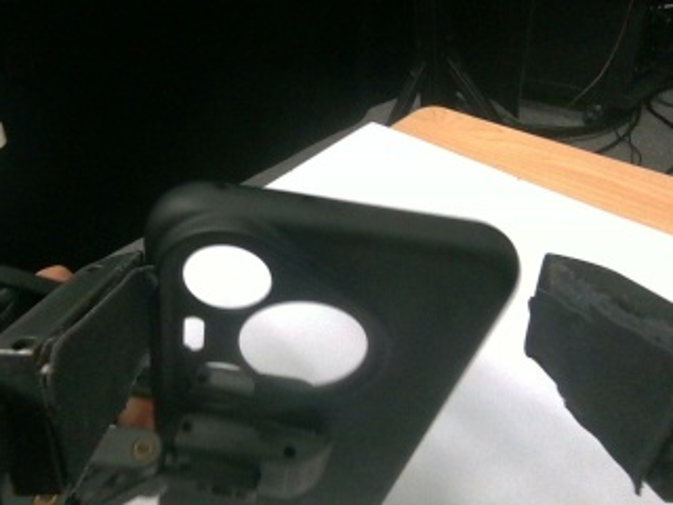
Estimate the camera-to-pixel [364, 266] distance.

about 3.2 inches

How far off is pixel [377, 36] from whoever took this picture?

about 56.1 inches

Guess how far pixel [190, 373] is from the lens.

about 4.5 inches

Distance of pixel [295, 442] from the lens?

about 4.5 inches

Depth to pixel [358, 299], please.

about 3.5 inches

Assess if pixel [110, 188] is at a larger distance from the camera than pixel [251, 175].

no

